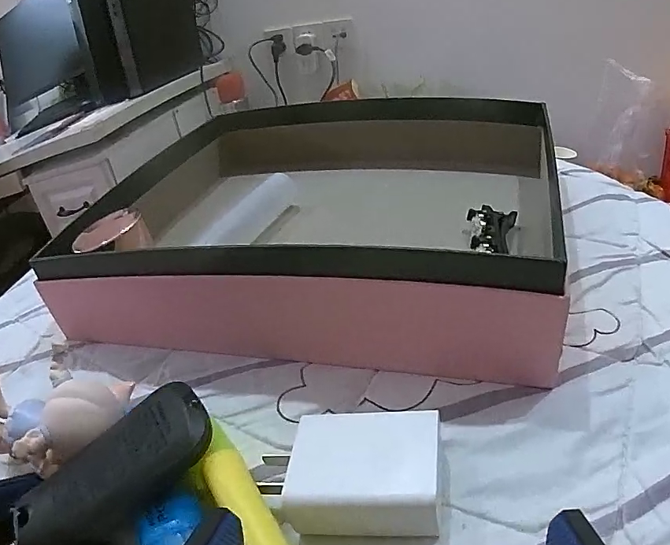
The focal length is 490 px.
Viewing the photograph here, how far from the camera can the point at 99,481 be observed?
0.150 metres

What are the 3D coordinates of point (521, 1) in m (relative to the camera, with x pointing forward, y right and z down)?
(0.953, 0.396, -0.664)

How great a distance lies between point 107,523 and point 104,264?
132mm

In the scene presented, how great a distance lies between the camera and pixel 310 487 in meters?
0.139

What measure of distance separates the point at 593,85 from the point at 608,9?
205mm

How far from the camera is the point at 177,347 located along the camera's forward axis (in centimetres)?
24.3

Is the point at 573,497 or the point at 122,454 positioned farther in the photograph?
the point at 122,454

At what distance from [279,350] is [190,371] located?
0.158 feet

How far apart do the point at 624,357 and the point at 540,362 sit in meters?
0.049

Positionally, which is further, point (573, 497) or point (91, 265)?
point (91, 265)

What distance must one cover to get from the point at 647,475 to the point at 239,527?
0.456ft

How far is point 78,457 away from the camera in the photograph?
0.164m

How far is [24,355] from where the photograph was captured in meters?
0.270

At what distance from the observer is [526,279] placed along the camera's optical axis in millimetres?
160

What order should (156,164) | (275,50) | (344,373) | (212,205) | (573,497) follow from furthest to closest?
(275,50) → (212,205) → (156,164) → (344,373) → (573,497)

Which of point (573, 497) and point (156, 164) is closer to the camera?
point (573, 497)

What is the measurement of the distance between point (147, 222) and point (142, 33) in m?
0.928

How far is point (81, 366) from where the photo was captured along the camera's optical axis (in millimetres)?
249

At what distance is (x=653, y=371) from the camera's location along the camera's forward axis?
175 millimetres

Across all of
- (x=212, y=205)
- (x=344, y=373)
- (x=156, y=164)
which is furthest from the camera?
(x=212, y=205)

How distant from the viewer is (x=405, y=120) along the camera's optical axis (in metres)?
0.374

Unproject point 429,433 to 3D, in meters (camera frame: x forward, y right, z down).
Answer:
(0.148, 0.030, 0.051)

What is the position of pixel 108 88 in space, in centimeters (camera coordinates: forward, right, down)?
(105.3, -55.8, -48.1)
